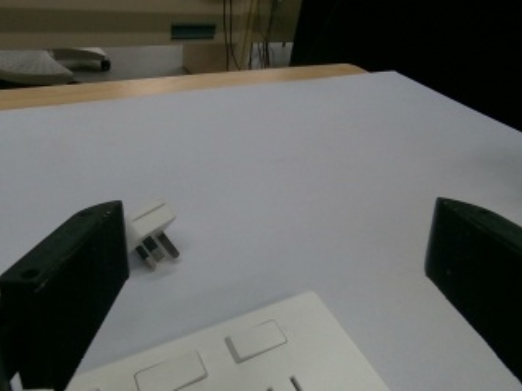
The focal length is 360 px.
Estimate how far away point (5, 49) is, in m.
1.25
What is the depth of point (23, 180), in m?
0.28
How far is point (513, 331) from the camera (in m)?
0.07
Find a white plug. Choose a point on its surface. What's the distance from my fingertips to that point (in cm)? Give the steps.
Where the fingertips would meet: pixel (268, 219), depth ~ 11.4 cm
White plug: pixel (150, 243), depth ~ 22.1 cm
Forward = object depth - fingertip depth = 22.1 - 11.4 = 10.7 cm
Right of the fingertips ~ -6.4 cm
Down from the fingertips ~ 2.2 cm
Straight-line distance = sqrt(forward**2 + right**2 + down**2) = sqrt(10.7**2 + (-6.4)**2 + 2.2**2) = 12.7 cm
